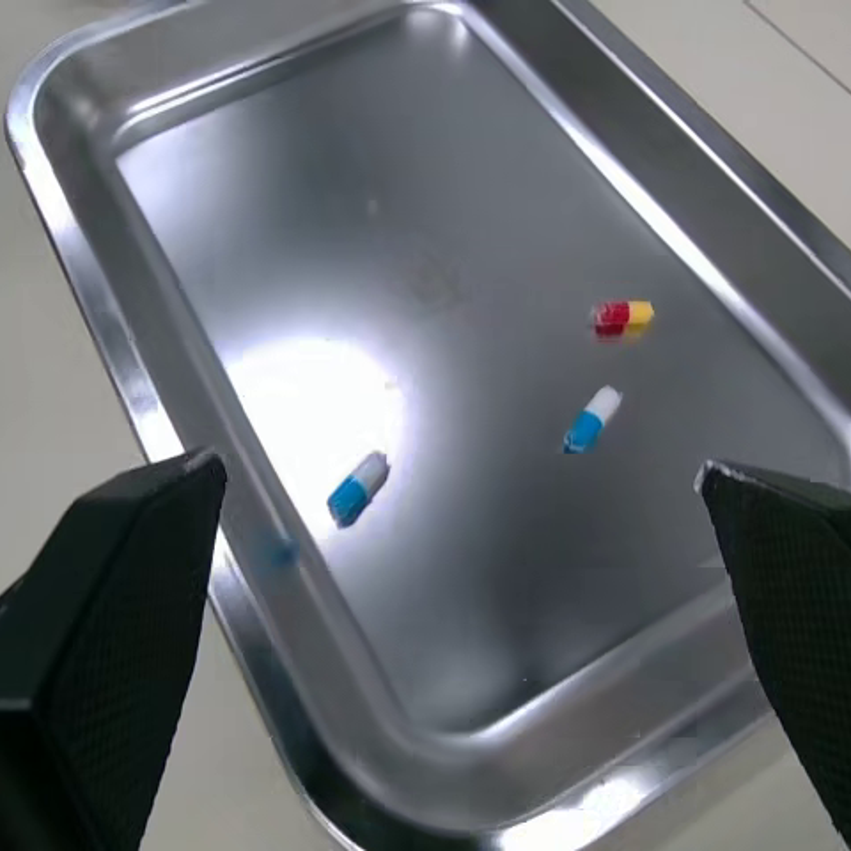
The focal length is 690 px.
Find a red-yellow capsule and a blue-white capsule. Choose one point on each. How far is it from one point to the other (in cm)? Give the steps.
Red-yellow capsule: pixel (616, 318), depth ≈ 23.0 cm
Blue-white capsule: pixel (600, 408), depth ≈ 21.9 cm
Offset in the image plane ≈ 3.2 cm
Depth offset = 23.0 − 21.9 = 1.1 cm
Straight-line distance = √(offset in the image plane² + depth offset²) = √(3.2² + 1.1²) = 3.4 cm
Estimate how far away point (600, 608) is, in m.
0.194
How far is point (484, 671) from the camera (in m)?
0.188
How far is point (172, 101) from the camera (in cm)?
27.5
